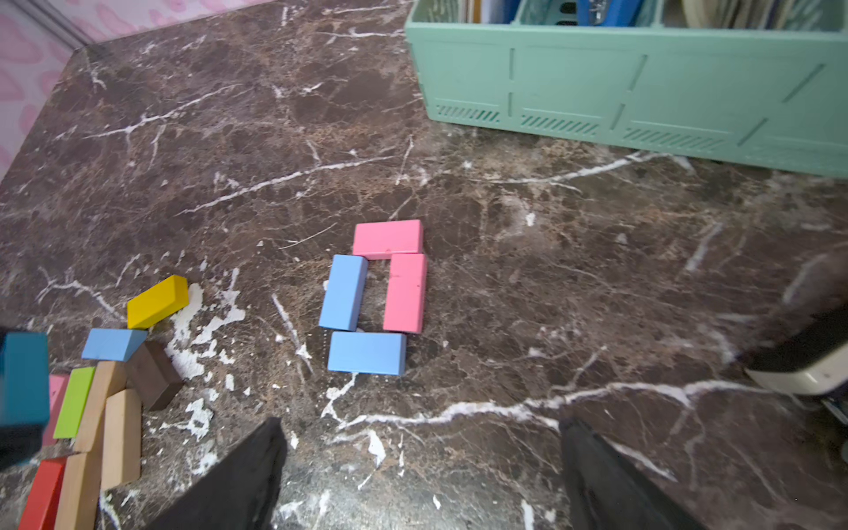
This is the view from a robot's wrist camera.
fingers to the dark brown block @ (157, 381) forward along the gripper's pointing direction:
13.7 centimeters
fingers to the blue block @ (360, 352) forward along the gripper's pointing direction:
12.0 centimeters
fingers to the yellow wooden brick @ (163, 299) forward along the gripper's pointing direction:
19.3 centimeters
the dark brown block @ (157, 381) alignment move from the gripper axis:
left 24.7 centimeters, down 12.5 centimeters
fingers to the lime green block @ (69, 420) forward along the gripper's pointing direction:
12.9 centimeters
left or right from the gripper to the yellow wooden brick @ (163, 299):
left
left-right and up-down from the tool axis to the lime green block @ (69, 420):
left 34.3 centimeters, down 16.6 centimeters
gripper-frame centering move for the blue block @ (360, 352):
left 4.9 centimeters, down 7.5 centimeters
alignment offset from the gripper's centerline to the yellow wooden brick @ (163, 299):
left 26.6 centimeters, down 7.6 centimeters
